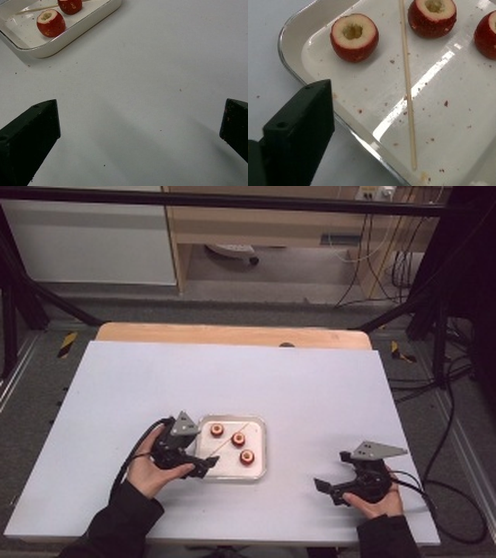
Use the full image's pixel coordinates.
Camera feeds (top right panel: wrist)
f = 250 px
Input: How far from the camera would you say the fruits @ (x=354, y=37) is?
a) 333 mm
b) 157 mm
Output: b
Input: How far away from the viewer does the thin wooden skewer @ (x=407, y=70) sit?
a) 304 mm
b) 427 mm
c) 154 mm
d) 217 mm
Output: c
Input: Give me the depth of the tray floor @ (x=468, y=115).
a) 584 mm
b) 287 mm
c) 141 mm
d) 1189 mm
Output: c
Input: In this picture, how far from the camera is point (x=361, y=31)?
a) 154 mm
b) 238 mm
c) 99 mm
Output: a
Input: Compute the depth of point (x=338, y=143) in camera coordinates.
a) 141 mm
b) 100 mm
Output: a
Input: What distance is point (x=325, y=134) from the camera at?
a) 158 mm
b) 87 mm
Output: b
